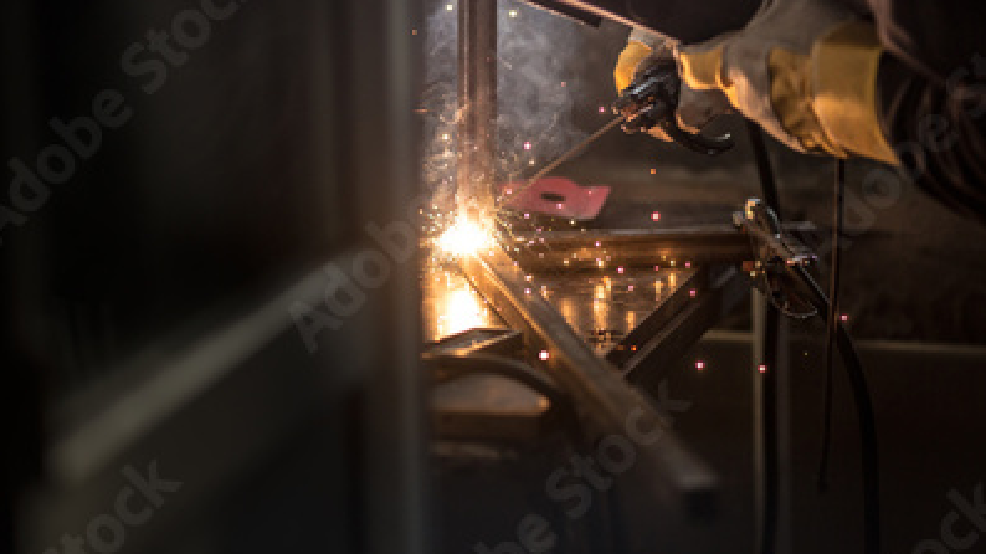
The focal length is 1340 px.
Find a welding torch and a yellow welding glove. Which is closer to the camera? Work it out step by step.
Welding torch: at (642, 118), depth: about 165.2 cm
Yellow welding glove: at (793, 75), depth: about 132.8 cm
Depths: 132.8 < 165.2
Closer to the camera: yellow welding glove
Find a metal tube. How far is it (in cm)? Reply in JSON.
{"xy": [594, 381], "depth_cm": 116.1}
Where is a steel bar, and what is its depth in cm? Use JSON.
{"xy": [637, 247], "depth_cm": 178.5}
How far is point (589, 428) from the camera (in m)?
1.136
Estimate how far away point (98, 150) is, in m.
0.919
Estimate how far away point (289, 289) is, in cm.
89.9
